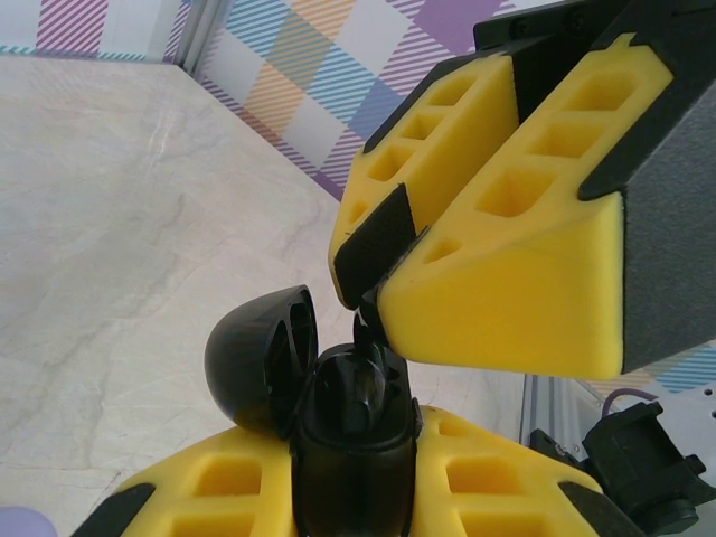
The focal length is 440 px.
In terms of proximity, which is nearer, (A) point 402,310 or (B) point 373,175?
(A) point 402,310

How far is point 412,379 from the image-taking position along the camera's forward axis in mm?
468

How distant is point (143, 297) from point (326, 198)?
1.154ft

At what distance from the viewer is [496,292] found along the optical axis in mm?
67

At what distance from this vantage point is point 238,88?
752mm

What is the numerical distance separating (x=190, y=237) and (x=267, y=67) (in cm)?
41.7

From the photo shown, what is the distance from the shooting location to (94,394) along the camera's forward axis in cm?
27.9

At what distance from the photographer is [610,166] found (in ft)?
0.197

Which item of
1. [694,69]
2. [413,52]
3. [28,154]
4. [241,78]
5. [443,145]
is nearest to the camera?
[694,69]

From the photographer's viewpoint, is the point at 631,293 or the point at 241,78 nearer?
the point at 631,293

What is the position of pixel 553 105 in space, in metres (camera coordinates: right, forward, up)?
(0.035, 0.076, 0.029)

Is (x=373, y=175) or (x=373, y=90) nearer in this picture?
(x=373, y=175)

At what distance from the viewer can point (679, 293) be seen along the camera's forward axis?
7.1 cm

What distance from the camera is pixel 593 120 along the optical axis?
0.223 feet

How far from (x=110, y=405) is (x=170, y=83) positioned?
1.717 feet

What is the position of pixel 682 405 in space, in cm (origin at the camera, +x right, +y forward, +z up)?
(26.8, 35.2, -11.0)

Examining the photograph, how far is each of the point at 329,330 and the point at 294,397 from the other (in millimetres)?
373

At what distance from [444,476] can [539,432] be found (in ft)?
1.697

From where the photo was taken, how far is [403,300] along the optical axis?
71mm

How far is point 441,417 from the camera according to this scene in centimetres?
8.0

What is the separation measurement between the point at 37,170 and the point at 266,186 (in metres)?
0.260

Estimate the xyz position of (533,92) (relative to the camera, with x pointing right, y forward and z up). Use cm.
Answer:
(4.2, 10.2, 4.2)

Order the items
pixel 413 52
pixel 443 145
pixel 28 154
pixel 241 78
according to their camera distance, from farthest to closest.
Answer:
pixel 241 78 → pixel 413 52 → pixel 28 154 → pixel 443 145
